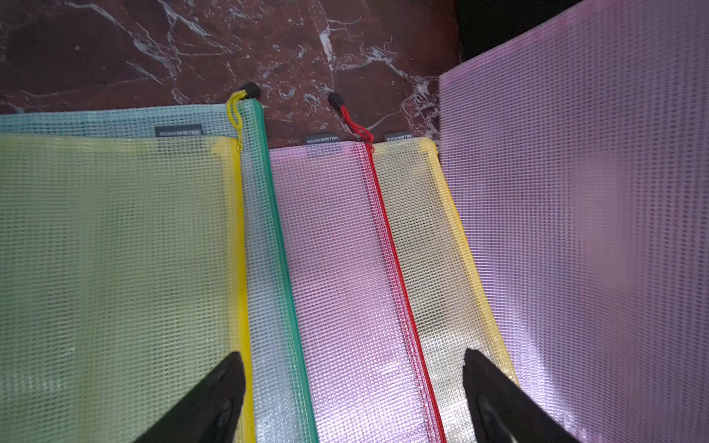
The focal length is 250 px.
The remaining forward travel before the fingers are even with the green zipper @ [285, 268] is 10 centimeters.
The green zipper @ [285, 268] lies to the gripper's left.
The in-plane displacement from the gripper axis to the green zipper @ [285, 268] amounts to 6 centimeters left and 4 centimeters down.
